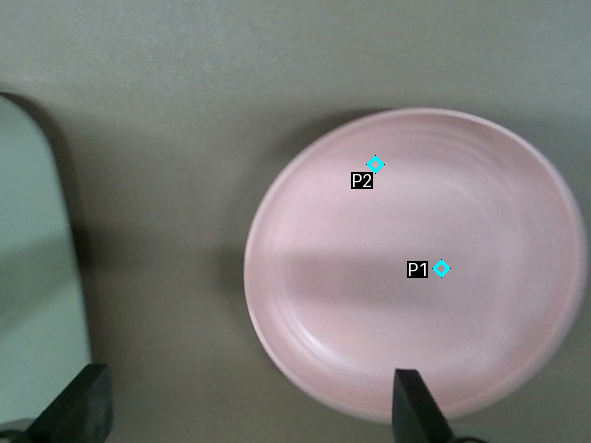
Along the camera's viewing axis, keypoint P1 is 30.7 cm out.
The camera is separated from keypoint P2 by 28.7 cm.
